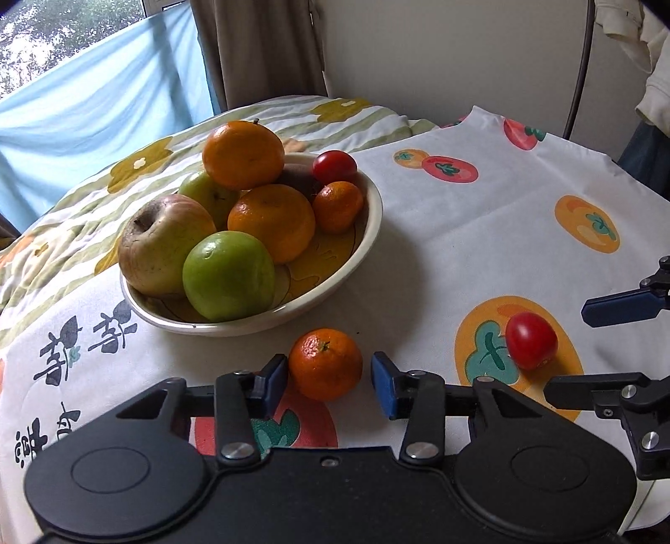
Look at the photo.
Q1. Where in the image can you see the bowl?
A1. [368, 238]

Q2. I want to know how far the loose mandarin is from the camera.
A2. about 14 cm

